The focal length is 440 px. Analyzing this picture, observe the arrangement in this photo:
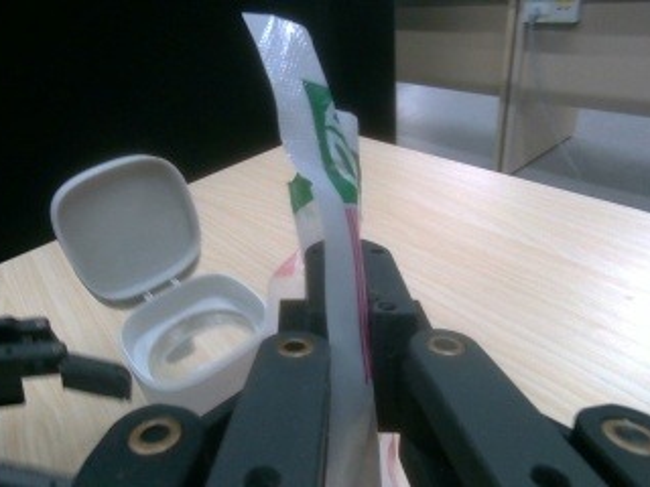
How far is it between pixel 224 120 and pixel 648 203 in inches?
61.94

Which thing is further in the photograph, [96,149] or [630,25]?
[630,25]

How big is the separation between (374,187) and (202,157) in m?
0.509

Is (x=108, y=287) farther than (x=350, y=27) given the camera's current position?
No

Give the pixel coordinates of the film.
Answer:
(334,252)

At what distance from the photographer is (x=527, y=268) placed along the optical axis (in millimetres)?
399

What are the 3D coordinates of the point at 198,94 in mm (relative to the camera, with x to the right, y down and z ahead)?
(-255, -300, 874)

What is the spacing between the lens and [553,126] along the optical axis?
1995 mm

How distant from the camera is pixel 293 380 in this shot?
0.206 feet

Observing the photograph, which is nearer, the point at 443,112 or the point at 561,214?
the point at 561,214

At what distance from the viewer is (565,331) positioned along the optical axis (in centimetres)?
33.4

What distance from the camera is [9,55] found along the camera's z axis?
2.176 ft

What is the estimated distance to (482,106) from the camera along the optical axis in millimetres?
2456

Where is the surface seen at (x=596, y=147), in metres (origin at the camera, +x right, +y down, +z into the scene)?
(1.239, -0.442, 2.077)

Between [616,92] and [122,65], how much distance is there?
5.000 ft

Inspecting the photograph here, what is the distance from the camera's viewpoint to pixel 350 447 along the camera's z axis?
0.076 metres

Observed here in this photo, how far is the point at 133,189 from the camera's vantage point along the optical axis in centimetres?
23.0

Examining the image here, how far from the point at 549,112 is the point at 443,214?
5.693 feet
